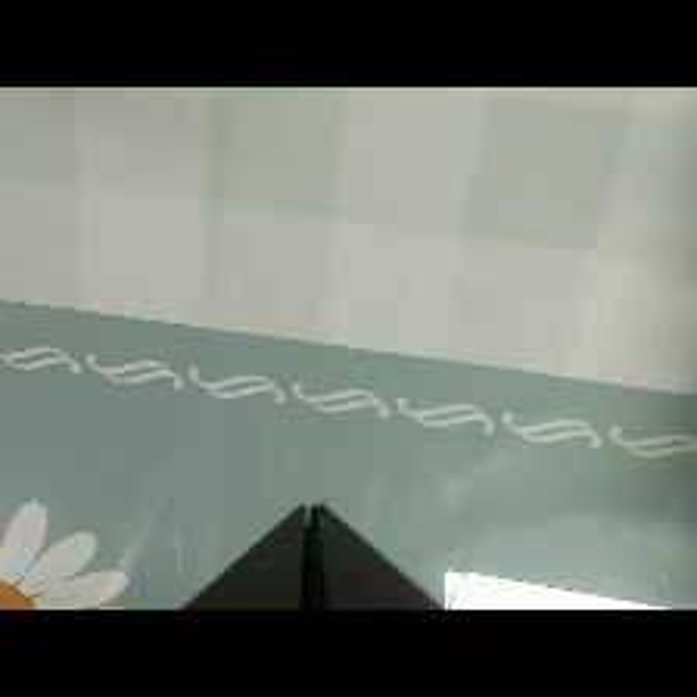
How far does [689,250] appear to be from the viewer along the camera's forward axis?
0.729 ft

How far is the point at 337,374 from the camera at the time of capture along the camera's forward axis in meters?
0.25

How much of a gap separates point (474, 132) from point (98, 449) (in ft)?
0.56

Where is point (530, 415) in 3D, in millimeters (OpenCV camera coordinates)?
(79, 10, 248)

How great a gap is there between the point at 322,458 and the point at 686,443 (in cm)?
12.6

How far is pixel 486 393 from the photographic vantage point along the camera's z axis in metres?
0.25

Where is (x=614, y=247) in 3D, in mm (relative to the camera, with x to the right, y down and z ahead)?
(98, -44, 224)

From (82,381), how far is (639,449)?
7.83 inches

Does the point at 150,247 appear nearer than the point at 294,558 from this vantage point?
No

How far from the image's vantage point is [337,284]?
236 mm

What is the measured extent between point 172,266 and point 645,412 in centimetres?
16.8

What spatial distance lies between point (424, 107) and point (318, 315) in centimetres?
7.3

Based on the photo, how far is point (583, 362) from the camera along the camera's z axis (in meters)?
0.24

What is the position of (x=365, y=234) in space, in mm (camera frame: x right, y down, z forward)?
(20, -49, 229)

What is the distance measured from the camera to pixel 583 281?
0.23m

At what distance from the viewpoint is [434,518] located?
267 mm

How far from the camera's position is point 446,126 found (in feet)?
0.70

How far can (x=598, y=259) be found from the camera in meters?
0.23

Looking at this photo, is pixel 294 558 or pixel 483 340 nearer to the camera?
pixel 294 558

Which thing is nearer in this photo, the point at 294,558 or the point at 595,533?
the point at 294,558

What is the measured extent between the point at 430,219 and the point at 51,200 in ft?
0.40
